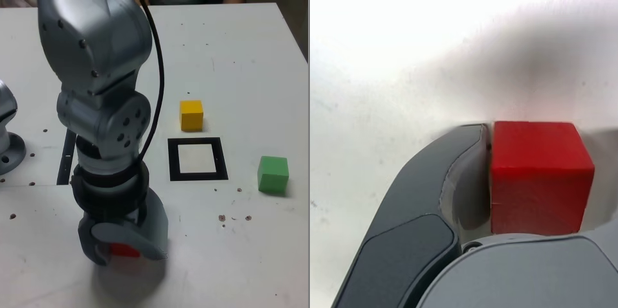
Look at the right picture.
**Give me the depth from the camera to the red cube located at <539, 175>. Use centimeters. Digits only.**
10.1

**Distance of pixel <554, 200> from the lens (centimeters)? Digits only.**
10.6

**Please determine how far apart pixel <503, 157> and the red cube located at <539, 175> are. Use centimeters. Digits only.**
1.6

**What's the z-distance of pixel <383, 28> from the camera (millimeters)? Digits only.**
117

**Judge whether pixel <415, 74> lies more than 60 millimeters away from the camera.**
Yes

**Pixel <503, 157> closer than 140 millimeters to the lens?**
Yes

